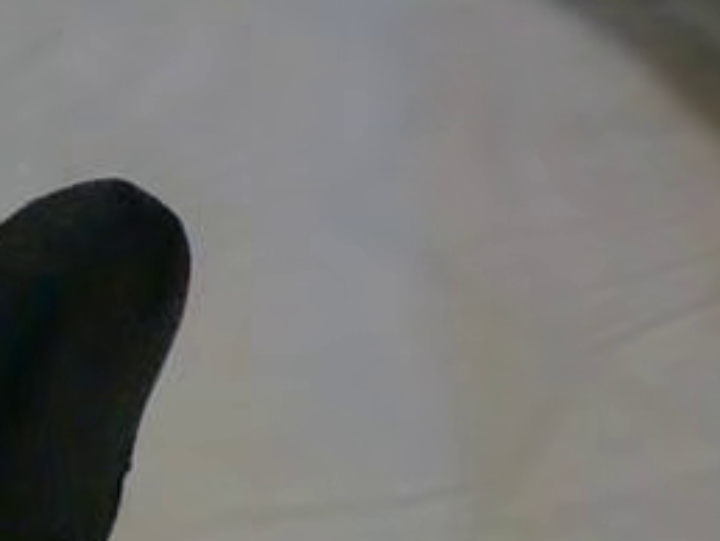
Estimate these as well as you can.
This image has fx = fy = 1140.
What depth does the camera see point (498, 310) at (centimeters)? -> 29.4
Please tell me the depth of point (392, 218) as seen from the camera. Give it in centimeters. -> 32.1
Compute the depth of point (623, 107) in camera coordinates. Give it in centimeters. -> 32.2
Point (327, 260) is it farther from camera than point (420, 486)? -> yes
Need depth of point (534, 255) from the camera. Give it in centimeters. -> 30.1
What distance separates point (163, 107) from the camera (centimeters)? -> 37.7
